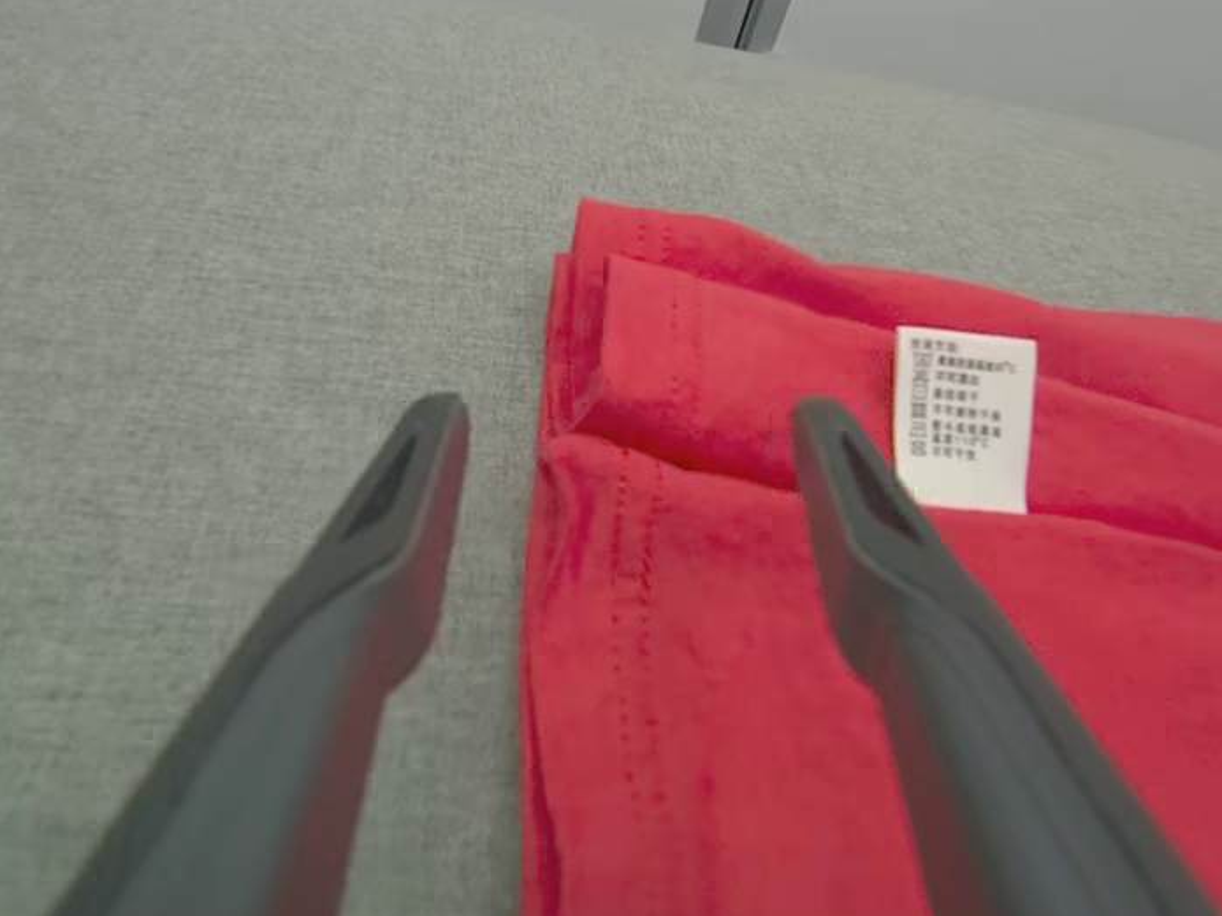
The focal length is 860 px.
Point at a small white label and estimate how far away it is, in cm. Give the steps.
Pixel: (960, 373)
Opposite edges: (957, 509), (967, 335)
Size in pixels = √((967 - 957)² + (509 - 335)²) = 174 px
True size ≈ 3.2 cm
Distance from the camera = focal length · true size / size in pixels = 860 · 3.2 / 174 = 15.8 cm
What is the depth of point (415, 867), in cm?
10.7
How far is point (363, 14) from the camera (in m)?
0.281
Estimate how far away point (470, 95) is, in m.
0.251
